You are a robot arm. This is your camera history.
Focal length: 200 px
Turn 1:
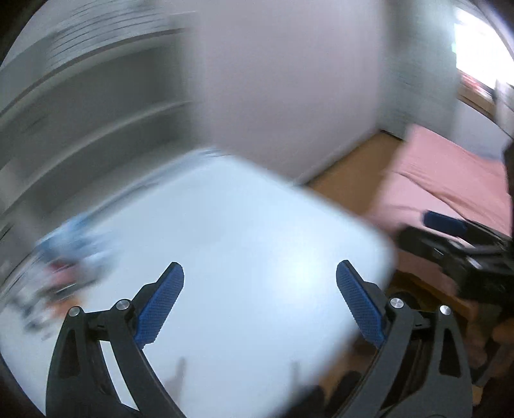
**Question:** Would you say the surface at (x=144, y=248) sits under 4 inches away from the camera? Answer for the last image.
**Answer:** No

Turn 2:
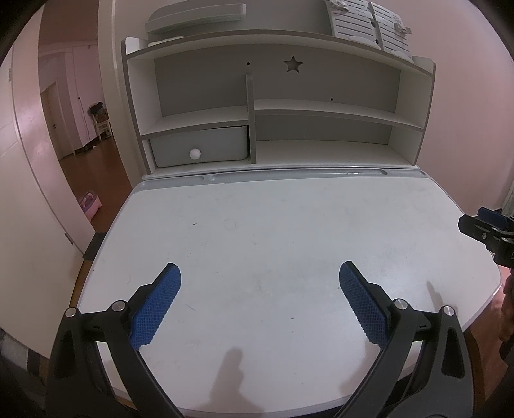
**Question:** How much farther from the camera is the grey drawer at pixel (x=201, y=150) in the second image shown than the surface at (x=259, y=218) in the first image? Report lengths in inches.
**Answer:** 6.0 inches

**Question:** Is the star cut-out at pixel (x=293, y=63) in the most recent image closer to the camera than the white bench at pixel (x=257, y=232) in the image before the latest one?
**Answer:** No

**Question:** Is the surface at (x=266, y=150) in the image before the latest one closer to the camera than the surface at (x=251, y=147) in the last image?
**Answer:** No

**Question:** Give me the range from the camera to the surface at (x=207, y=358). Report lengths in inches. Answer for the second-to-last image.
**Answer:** Around 5.5 inches

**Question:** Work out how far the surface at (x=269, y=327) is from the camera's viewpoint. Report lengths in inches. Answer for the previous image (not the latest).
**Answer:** Around 6.4 inches

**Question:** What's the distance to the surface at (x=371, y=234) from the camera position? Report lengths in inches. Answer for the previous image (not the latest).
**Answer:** Around 9.2 inches

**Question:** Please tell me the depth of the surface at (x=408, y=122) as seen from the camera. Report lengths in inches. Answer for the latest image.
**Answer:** Around 16.0 inches

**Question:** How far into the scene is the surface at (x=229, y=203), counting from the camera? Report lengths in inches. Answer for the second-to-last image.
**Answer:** Around 11.6 inches

